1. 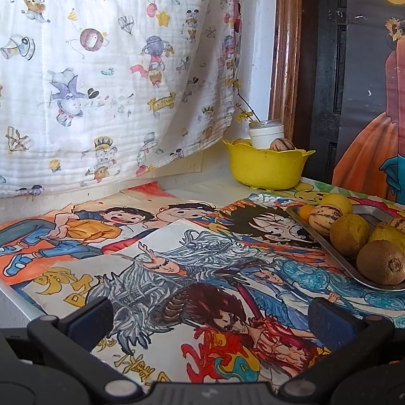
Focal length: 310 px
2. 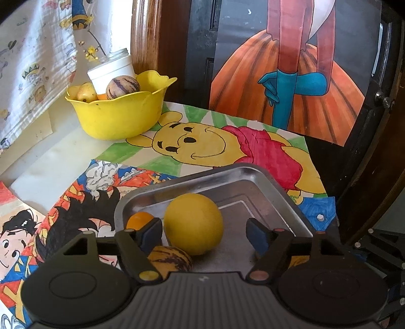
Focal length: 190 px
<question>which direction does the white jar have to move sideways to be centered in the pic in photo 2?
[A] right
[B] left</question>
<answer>A</answer>
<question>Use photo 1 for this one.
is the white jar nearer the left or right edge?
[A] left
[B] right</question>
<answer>B</answer>
